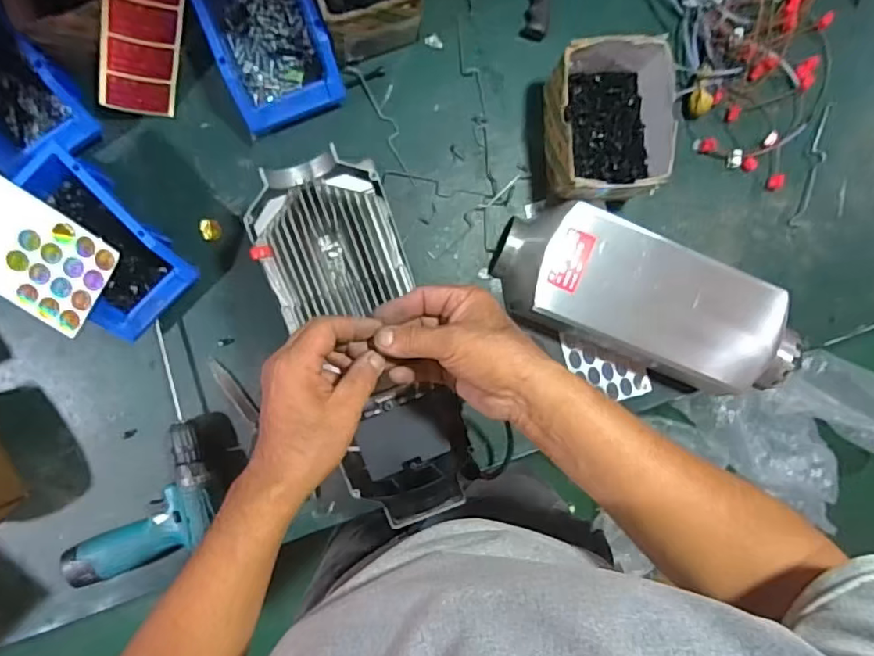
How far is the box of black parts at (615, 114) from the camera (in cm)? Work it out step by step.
Edges: (610, 35), (610, 202)
Actual span ≈ 18.5 cm
Apparent span = 202 - 35 = 167 px
Focal length ≈ 560 px
Depth = focal length * actual span / apparent span = 560 * 18.5 / 167 = 62.0 cm
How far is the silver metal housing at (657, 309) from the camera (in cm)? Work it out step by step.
Edges: (500, 238), (791, 360)
Actual span ≈ 37.2 cm
Apparent span = sqrt((791 - 500)^2 + (360 - 238)^2) = 316 px
Depth = focal length * actual span / apparent span = 560 * 37.2 / 316 = 65.9 cm
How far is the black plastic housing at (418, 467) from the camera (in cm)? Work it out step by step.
Edges: (391, 398), (424, 524)
Actual span ≈ 13.0 cm
Apparent span = sqrt((424 - 391)^2 + (524 - 398)^2) = 130 px
Depth = focal length * actual span / apparent span = 560 * 13.0 / 130 = 56.0 cm
